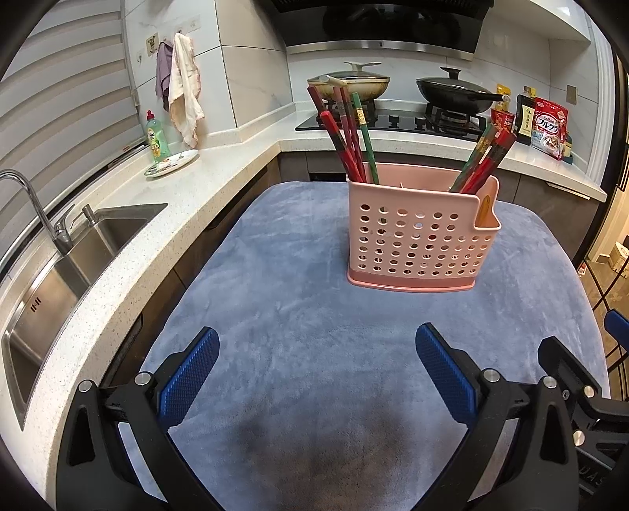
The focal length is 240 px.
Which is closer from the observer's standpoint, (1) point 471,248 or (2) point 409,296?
(1) point 471,248

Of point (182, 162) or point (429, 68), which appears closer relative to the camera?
point (182, 162)

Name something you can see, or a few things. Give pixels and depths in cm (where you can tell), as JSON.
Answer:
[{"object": "steel sink", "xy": [50, 283]}, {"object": "pink perforated caddy", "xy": [420, 243], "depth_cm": 25.0}, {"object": "blue-grey plush cloth", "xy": [314, 314], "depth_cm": 28.9}]

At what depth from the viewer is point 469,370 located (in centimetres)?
6.4

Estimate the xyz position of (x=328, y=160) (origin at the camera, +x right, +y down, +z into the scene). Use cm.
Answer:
(4.0, -29.2, 70.6)

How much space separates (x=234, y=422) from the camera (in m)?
0.195

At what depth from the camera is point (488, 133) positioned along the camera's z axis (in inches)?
7.45

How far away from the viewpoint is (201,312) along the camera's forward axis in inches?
11.84

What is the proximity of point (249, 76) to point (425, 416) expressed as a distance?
3.303 ft

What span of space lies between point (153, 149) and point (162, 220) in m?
0.591

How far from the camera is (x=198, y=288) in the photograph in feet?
1.100

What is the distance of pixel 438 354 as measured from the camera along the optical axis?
0.266 ft

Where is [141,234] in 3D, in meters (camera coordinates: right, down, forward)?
(-0.326, -0.039, 0.367)

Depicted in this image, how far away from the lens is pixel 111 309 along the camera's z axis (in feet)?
0.786

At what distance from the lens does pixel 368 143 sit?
247 mm

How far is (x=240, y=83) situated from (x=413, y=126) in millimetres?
610

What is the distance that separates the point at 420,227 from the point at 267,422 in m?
0.255

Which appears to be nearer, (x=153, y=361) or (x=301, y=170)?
(x=153, y=361)
